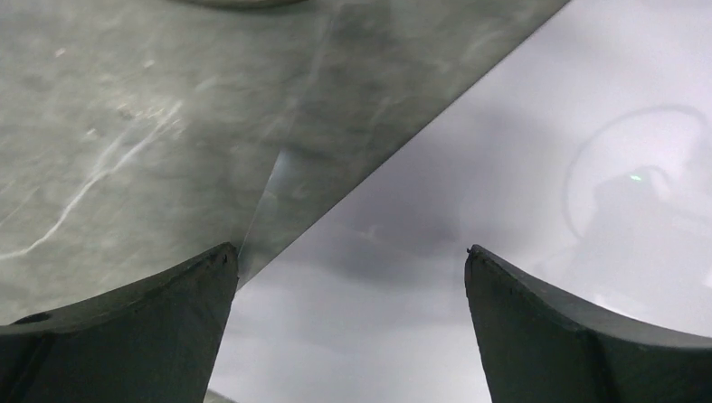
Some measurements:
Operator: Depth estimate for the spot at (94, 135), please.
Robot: ~12.7 cm
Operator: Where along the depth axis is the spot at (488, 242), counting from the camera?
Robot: ~16.4 cm
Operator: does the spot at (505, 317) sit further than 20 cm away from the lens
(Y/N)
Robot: N
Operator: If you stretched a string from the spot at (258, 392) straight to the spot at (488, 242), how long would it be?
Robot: ~13.3 cm
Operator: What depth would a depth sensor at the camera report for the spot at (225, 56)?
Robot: ~12.0 cm
